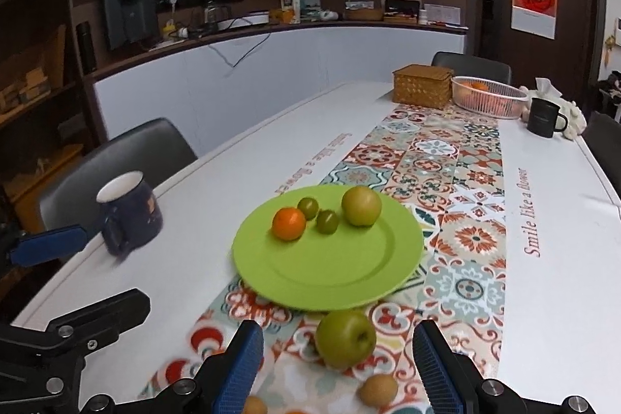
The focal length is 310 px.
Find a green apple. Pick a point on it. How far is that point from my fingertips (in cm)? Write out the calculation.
Where the fingertips would meet: pixel (340, 328), depth ≈ 12.9 cm
Green apple: pixel (345, 337), depth ≈ 22.8 cm
Ahead = object depth − fingertip depth = 22.8 − 12.9 = 9.9 cm
Right of the fingertips ≈ 0.4 cm
Down from the fingertips ≈ 3.5 cm
Total distance = √(ahead² + right² + down²) = √(9.9² + 0.4² + 3.5²) = 10.5 cm
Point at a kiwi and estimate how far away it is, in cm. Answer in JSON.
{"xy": [378, 389], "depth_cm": 21.4}
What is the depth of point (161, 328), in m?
0.28
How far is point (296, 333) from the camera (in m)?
0.28
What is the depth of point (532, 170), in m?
0.53
